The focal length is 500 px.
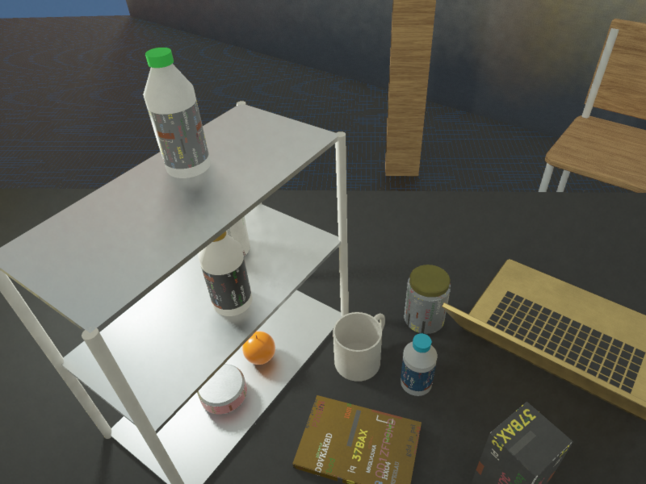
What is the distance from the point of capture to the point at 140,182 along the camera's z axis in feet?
2.194

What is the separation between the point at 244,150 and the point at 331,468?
1.672ft

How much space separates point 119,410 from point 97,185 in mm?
2319

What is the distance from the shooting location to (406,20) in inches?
82.46

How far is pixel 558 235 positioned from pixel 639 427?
1.587ft

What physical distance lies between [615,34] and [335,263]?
152.2cm

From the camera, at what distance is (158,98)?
597 mm

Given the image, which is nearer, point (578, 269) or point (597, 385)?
point (597, 385)

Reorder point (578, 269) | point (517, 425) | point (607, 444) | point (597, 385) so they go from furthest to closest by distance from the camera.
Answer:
point (578, 269) > point (607, 444) > point (597, 385) > point (517, 425)

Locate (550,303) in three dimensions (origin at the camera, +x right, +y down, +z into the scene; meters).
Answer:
(0.463, 0.126, 1.011)

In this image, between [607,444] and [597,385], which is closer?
[597,385]

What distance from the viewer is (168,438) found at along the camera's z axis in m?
0.838

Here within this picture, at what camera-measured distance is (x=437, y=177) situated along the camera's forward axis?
260.0 cm

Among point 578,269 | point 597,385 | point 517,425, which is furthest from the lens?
point 578,269

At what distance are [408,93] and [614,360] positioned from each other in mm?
1681

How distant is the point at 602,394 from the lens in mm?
799

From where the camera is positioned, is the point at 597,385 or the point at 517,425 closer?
the point at 517,425

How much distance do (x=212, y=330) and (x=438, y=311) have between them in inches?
16.87

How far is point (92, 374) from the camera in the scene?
2.272ft

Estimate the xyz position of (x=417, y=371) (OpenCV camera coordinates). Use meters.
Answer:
(0.160, 0.218, 0.835)

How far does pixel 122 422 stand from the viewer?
86.4 centimetres

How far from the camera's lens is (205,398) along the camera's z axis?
85.1cm

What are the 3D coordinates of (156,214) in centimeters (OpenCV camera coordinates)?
(-20.7, -3.4, 61.5)
